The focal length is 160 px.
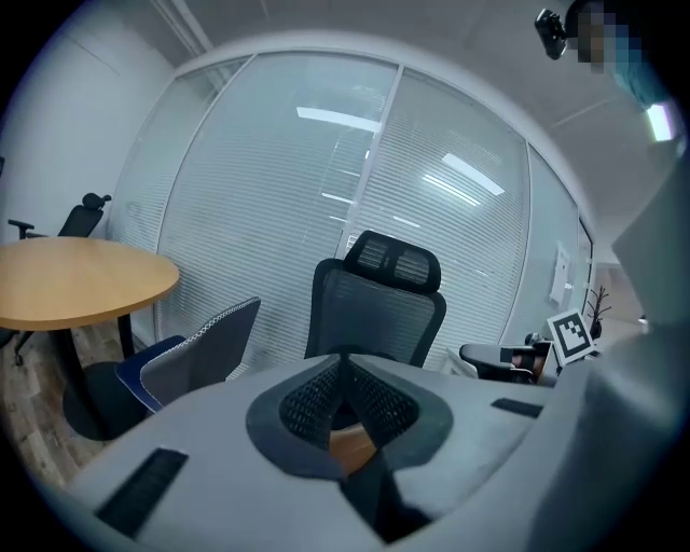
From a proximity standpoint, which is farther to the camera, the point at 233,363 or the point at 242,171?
the point at 242,171

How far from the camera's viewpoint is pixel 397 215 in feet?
2.24

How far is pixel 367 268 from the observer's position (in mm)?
588

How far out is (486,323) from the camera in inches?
29.13

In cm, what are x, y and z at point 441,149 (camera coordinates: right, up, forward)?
(50.6, 66.6, 65.5)

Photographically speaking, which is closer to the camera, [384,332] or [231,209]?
[384,332]

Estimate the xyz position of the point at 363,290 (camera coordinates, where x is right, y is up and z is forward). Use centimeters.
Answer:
(6.8, -5.5, 58.6)

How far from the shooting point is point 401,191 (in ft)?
2.21

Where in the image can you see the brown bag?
[350,444]

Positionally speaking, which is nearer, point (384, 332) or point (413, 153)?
point (384, 332)

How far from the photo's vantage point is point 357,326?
0.56 metres

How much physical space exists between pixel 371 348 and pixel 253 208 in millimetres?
785

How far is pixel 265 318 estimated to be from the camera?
0.72 metres

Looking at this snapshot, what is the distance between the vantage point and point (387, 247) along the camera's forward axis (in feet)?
1.98

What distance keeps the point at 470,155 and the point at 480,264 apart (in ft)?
2.06

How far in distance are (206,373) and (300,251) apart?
556mm

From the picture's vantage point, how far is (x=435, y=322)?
0.58m

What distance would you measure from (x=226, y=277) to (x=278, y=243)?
323 mm
